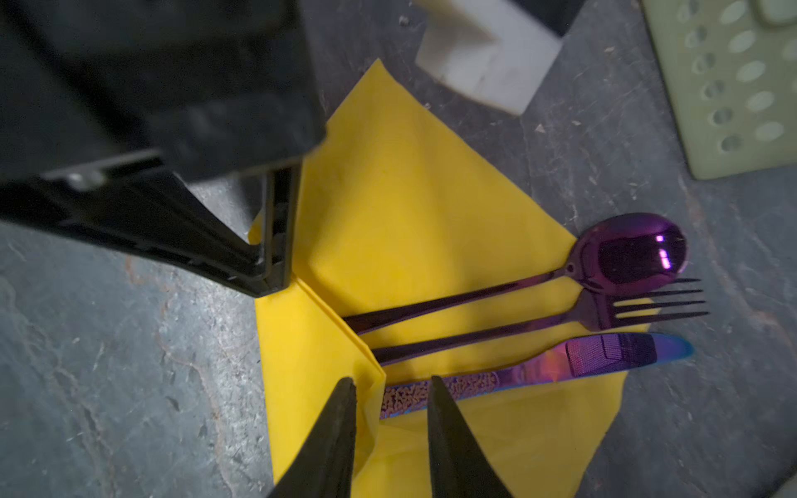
### Coming at the fork at x=596, y=312 from the side nearest the gripper: is that from the right or left in the image?
left

### In the camera's view, which way, left or right, should the purple spoon at x=627, y=258 be pushed to move it toward the gripper?
left

### Relative to the gripper in the camera image, which side does the purple spoon at x=627, y=258 occupy, left or right?
right

